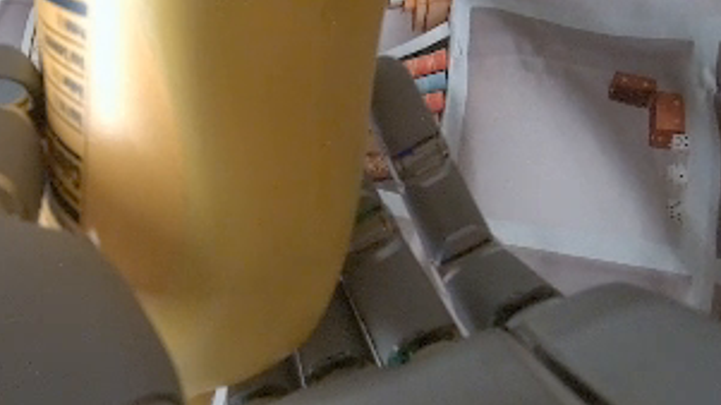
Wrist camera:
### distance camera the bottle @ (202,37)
2.7 inches

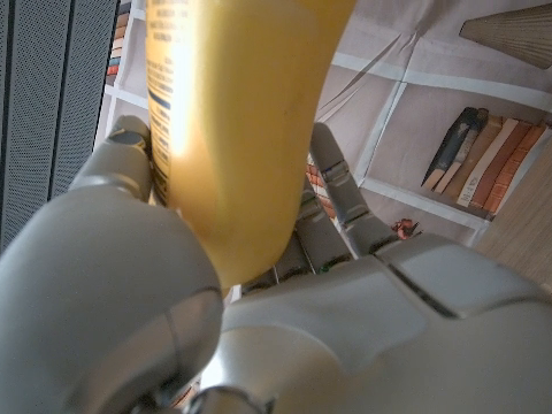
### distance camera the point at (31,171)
44.0 inches

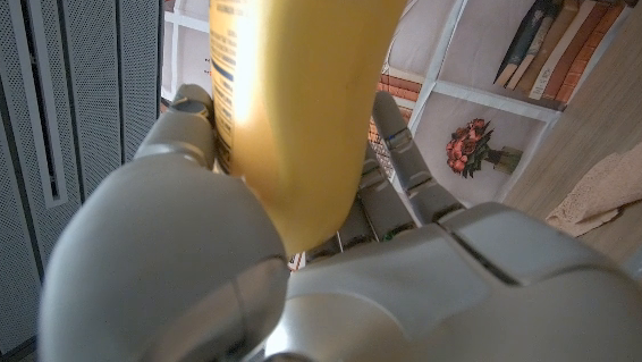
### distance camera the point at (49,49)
37.6 inches

